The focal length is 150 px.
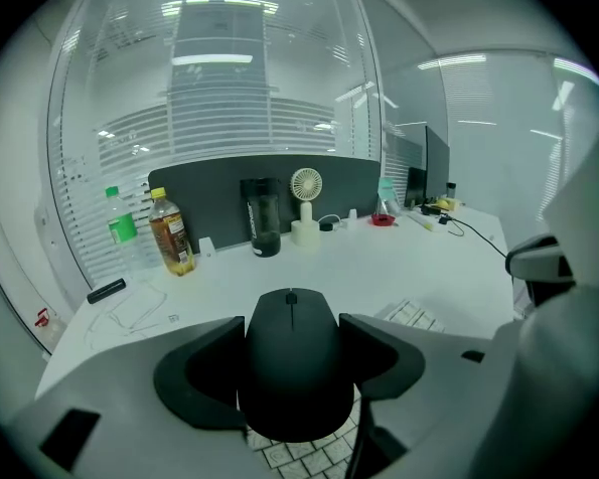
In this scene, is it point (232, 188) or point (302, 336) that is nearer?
point (302, 336)

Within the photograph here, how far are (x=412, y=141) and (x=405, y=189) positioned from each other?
30.8 centimetres

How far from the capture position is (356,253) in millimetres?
390

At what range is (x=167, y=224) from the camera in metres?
0.252

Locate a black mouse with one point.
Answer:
[293, 376]

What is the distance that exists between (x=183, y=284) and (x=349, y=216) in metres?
0.590

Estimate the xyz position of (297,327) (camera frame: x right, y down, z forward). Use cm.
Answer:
(-0.1, 5.7, 9.0)

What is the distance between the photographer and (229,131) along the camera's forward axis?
35.5 cm

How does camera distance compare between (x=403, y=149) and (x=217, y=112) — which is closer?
(x=217, y=112)

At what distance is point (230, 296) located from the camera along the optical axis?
25.5 cm

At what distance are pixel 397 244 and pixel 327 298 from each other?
32.3 cm

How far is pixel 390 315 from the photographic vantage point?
0.177 metres

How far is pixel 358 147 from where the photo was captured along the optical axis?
0.581 m

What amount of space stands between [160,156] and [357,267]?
0.584 m

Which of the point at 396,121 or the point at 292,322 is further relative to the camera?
the point at 396,121

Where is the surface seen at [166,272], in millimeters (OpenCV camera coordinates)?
(-349, 85, 313)

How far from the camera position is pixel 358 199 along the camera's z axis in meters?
0.589

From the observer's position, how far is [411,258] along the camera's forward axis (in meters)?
0.354
